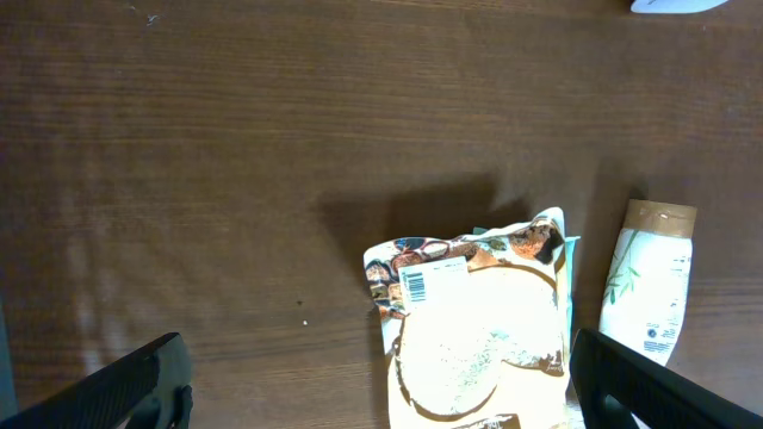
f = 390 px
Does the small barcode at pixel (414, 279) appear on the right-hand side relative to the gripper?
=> Yes
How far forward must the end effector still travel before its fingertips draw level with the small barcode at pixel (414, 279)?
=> 159 mm
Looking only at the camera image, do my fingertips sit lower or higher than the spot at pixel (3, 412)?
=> Higher
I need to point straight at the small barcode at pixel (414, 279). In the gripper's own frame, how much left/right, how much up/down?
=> Right 24 mm / down 90 mm
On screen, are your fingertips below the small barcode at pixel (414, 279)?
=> Yes
